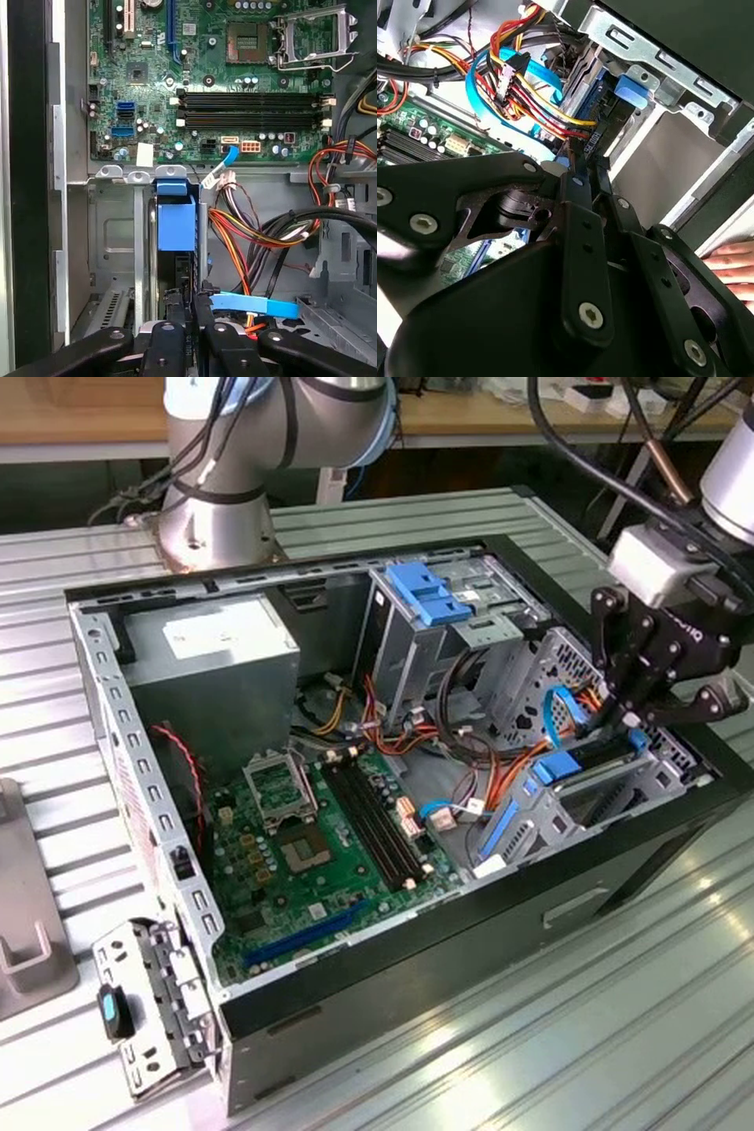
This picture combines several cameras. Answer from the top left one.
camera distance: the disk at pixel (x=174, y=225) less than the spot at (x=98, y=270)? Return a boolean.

True

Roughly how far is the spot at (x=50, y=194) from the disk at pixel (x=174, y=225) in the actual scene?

6.9 centimeters.

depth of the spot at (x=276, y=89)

32.3 centimeters.

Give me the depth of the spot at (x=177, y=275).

18.1 centimeters.

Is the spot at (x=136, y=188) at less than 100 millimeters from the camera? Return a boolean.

False

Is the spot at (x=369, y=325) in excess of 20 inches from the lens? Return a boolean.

False

